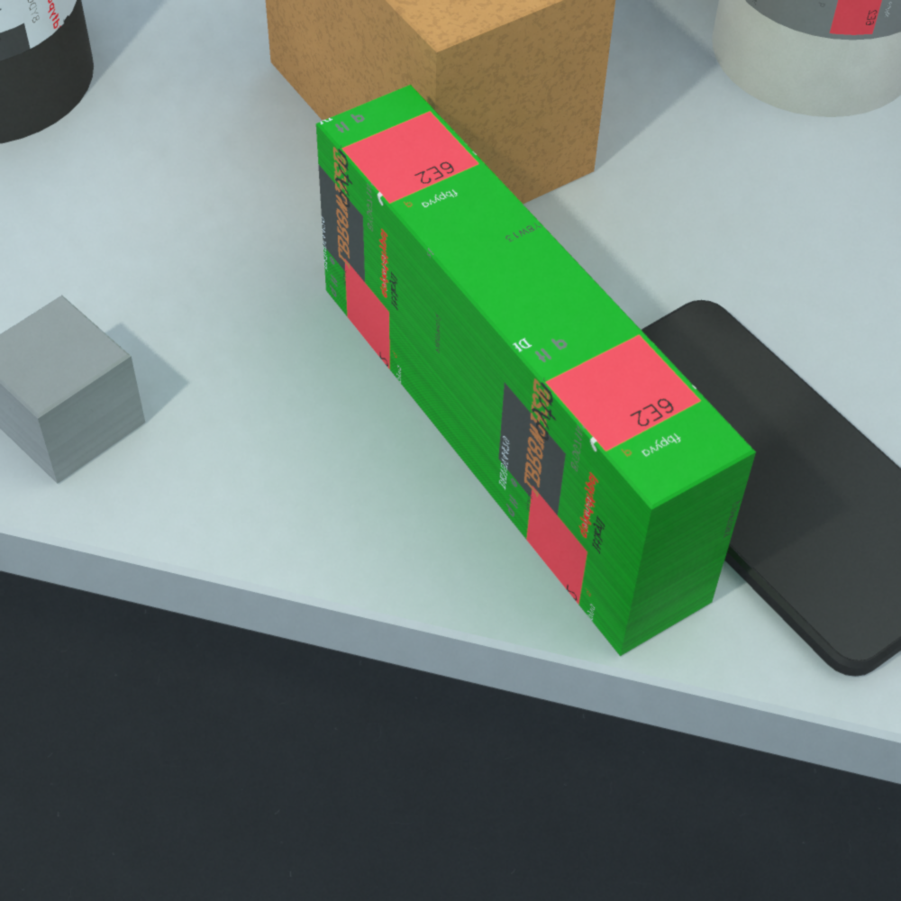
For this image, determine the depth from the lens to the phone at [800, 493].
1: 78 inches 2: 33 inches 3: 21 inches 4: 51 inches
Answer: 3: 21 inches
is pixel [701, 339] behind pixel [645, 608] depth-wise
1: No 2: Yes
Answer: 2: Yes
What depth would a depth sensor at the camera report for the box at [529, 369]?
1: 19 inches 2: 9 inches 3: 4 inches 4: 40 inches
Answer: 1: 19 inches
